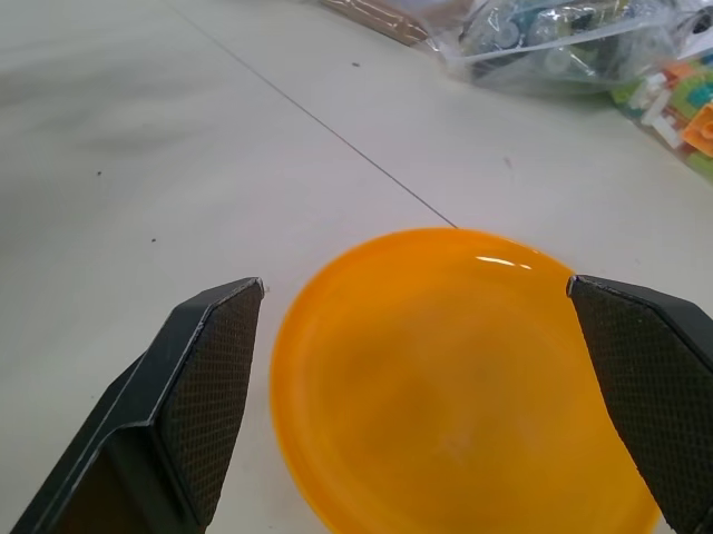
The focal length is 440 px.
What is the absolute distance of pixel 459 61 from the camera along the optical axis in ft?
1.46

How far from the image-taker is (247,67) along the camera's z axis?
483 mm

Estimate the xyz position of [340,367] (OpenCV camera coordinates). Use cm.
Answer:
(-0.6, 5.6, 24.2)

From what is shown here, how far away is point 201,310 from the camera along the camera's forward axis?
2.99 inches

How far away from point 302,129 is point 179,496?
0.38 m

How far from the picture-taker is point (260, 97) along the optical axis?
1.457 ft

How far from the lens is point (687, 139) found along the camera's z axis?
0.38 m

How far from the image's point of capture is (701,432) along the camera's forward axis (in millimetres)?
64

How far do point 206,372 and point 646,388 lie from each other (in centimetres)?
7.4

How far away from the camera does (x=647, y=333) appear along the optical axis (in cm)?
7.4

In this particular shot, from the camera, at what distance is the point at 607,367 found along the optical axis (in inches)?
3.44

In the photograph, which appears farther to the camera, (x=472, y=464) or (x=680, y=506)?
(x=472, y=464)

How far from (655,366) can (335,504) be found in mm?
156

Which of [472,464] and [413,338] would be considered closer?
[472,464]

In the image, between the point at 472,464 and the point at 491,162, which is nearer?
the point at 472,464

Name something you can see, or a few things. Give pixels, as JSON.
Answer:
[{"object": "plate", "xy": [447, 377]}]

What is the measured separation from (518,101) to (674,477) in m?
0.47

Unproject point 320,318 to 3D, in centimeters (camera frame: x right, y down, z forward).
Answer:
(-1.8, 3.1, 25.9)
